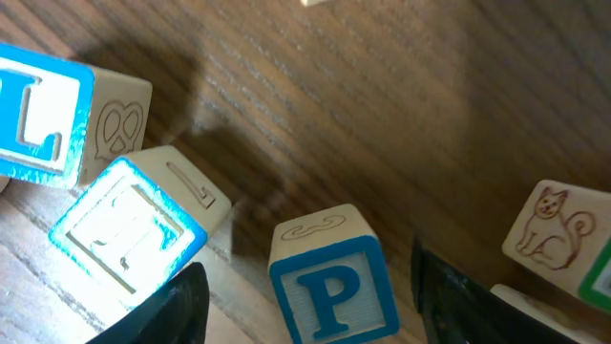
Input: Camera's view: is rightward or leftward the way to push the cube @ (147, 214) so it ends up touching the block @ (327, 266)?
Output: rightward
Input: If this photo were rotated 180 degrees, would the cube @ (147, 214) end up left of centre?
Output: no
